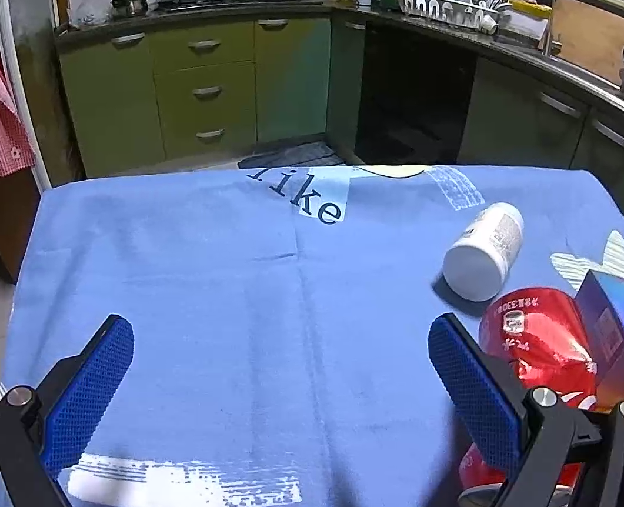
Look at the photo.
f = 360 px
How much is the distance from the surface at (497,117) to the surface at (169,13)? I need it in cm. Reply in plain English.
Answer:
The surface at (169,13) lies at a distance from the surface at (497,117) of about 128.4 centimeters.
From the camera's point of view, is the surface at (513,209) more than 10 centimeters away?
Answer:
Yes
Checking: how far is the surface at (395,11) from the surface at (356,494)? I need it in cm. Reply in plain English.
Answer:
In the real scene, the surface at (395,11) and the surface at (356,494) are separated by 180.9 centimeters, point to point.
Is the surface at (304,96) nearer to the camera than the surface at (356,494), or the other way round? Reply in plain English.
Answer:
Of the surface at (356,494) and the surface at (304,96), nearest the camera position is the surface at (356,494).
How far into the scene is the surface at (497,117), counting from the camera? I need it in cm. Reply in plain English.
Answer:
From the viewpoint of this photo, the surface at (497,117) is 91.8 centimeters away.
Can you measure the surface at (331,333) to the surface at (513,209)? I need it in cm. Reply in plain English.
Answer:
Measured in 3D, the distance from the surface at (331,333) to the surface at (513,209) is 16.9 centimeters.
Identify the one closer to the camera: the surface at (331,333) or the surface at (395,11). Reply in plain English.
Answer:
Of the surface at (331,333) and the surface at (395,11), the camera is closer to the surface at (331,333).
